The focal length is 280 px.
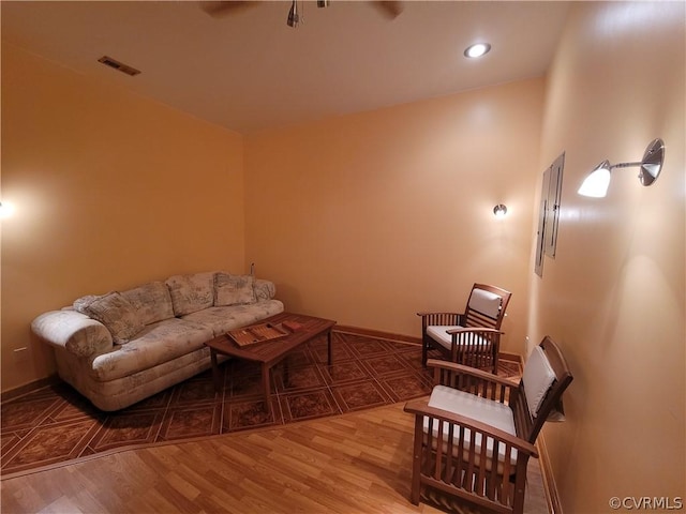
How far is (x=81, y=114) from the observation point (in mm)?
2707

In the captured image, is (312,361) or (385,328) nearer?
(312,361)

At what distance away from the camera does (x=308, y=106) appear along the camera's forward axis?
3.49m

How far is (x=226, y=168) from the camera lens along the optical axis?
4277mm

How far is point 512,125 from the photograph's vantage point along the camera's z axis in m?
2.94

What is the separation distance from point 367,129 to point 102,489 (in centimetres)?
396

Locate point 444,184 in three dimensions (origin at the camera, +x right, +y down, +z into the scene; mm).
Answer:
(1184, -846, 3293)

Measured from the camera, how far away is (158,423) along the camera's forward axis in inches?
83.0

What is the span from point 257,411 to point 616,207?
8.29 ft

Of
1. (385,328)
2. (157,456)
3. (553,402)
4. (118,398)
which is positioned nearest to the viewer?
(553,402)

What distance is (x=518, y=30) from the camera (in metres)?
2.15

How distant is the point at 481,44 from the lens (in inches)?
90.7

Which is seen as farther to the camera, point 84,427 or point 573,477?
point 84,427

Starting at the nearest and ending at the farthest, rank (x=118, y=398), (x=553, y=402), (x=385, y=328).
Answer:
(x=553, y=402), (x=118, y=398), (x=385, y=328)

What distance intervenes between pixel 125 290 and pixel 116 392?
1285 mm

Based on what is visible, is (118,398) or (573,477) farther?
(118,398)

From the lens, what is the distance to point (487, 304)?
284 cm

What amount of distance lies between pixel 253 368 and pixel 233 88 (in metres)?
2.98

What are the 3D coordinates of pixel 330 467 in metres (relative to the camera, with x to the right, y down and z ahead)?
(-0.08, 1.30, 1.74)

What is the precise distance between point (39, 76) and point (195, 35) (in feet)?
4.94

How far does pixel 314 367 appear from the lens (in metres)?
2.96

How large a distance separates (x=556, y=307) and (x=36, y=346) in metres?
4.18

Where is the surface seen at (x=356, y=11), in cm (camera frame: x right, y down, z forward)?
(9, -168, 193)
